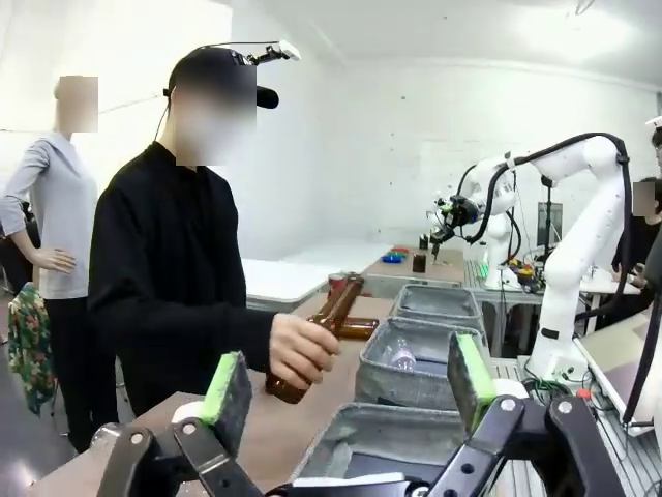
How far is the spot at pixel (379, 465) from where the picture was taken? A rough figure will do. Tell me briefly.
The spot at pixel (379, 465) sits about 48 cm away.
Give me the range from the camera to the spot at pixel (126, 472). A rough figure will do. Tell me briefly.
Looks like 7 cm.
For the spot at pixel (611, 446) and the spot at pixel (478, 440), whose distance to the camera is larger? Tell me briefly.
Probably the spot at pixel (611, 446).
From where the camera stands, is the spot at pixel (104, 81) or the spot at pixel (169, 249) closer? Tell me briefly.
That would be the spot at pixel (169, 249).
distance from camera to the spot at pixel (495, 72)? A rough figure will do. Tell me briefly.
Maybe 313 cm.
